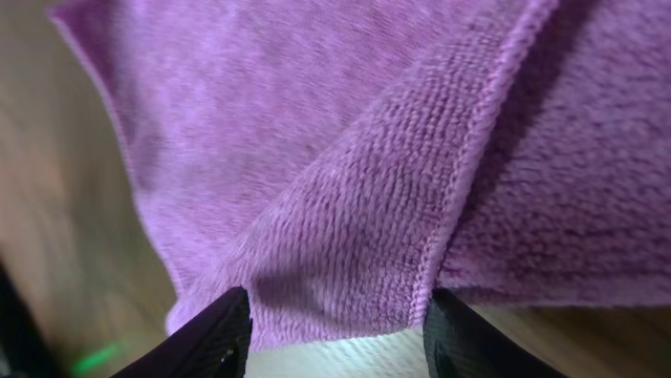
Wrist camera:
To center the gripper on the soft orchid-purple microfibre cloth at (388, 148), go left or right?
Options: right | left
right

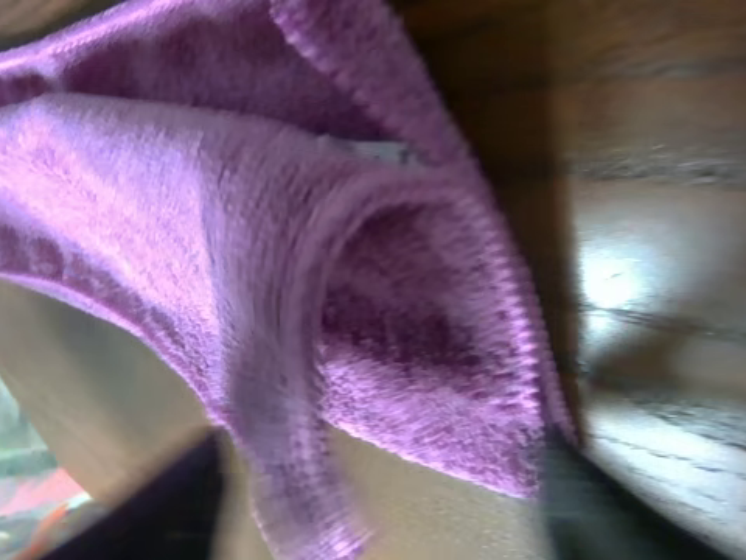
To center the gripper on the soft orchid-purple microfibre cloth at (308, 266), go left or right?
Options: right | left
left

